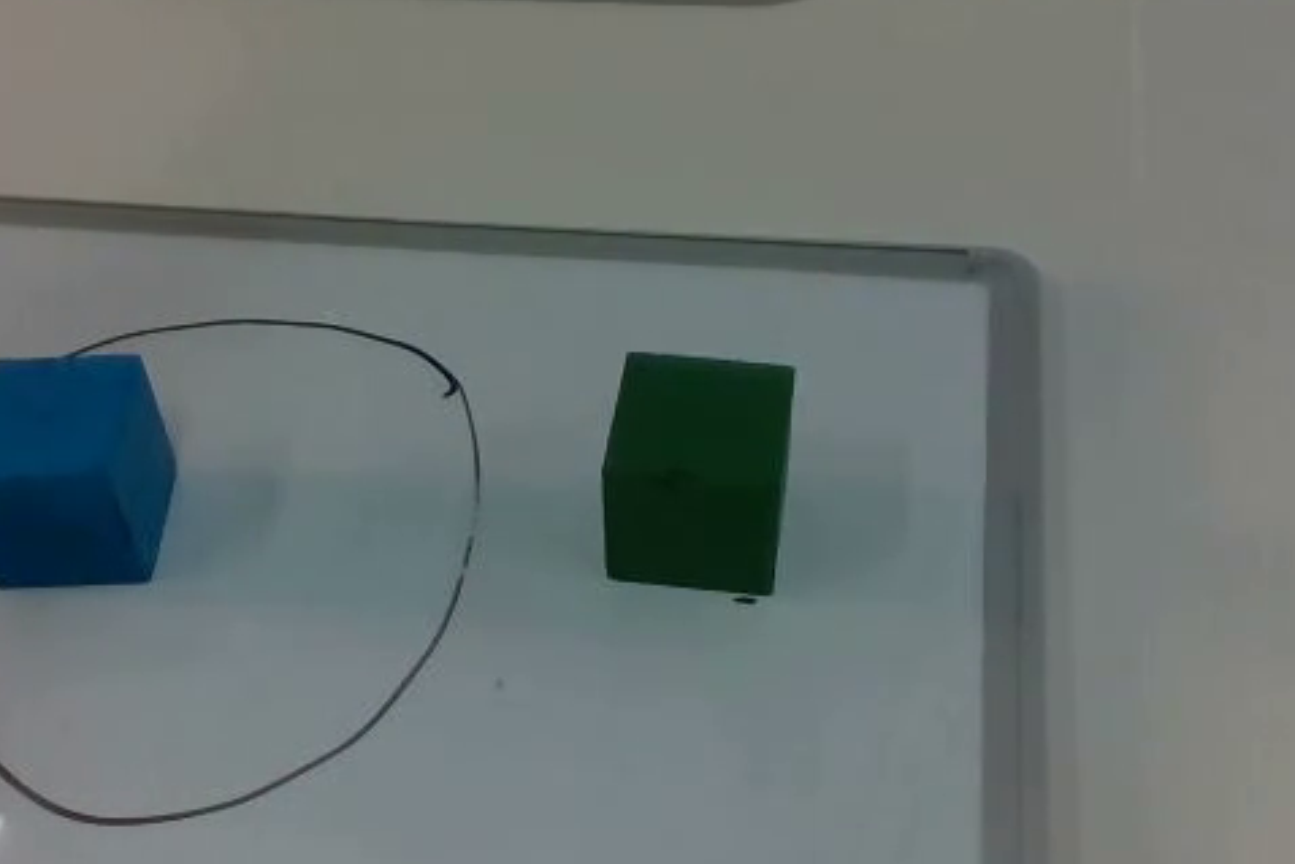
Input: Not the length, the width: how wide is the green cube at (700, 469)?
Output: about 4.9 cm
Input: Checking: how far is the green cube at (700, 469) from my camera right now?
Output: about 45.1 cm
